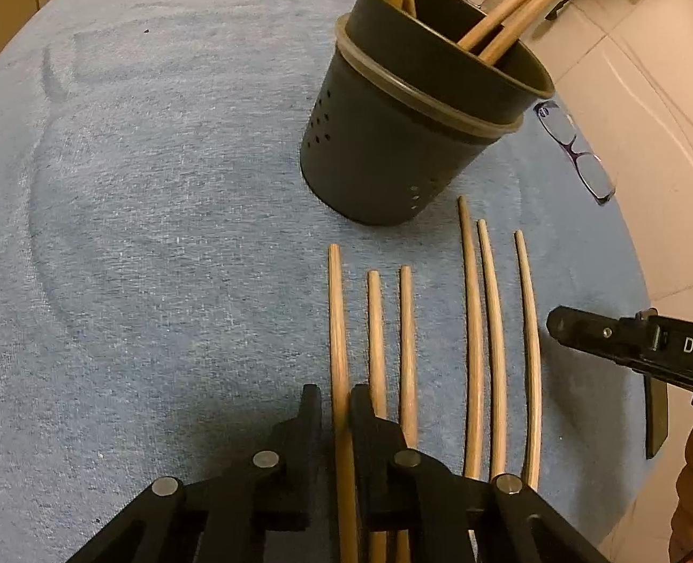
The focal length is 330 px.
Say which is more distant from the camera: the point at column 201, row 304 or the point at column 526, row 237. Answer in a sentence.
I'd go with the point at column 526, row 237.
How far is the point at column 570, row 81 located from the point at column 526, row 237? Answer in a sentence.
The distance is about 52.2 centimetres.
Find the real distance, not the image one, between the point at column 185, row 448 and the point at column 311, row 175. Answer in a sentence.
It's about 12.5 centimetres.
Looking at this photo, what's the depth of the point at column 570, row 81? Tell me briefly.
Somewhere near 43.1 centimetres.
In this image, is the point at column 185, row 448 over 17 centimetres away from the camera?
no
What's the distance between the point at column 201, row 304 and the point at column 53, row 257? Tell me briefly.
7.7 centimetres
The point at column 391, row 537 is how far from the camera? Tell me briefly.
About 10.9 centimetres.
